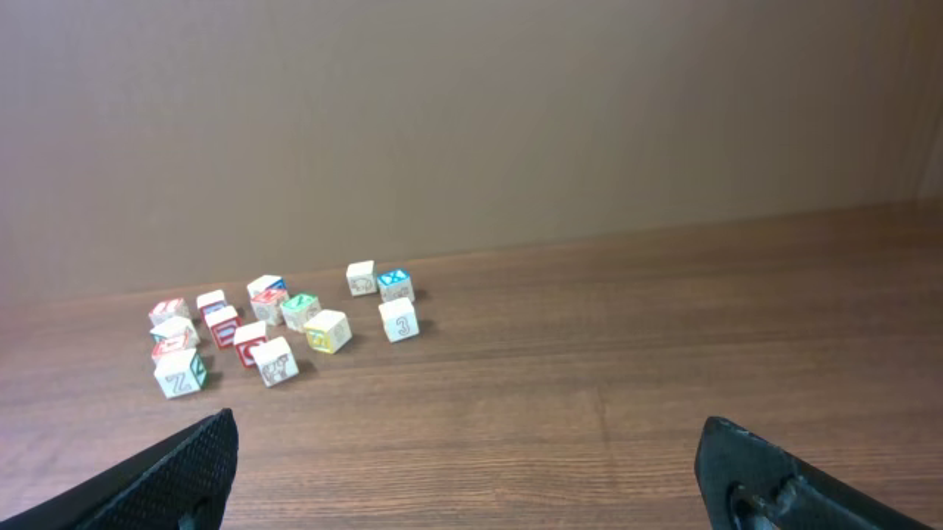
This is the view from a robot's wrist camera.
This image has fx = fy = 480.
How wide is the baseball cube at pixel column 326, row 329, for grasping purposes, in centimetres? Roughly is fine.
5 cm
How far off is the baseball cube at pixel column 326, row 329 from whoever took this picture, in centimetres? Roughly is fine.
46 cm or so.
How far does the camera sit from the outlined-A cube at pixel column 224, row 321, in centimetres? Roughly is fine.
50 cm from the camera.
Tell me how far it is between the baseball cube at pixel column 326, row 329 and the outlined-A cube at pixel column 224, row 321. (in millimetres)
approx 126 mm
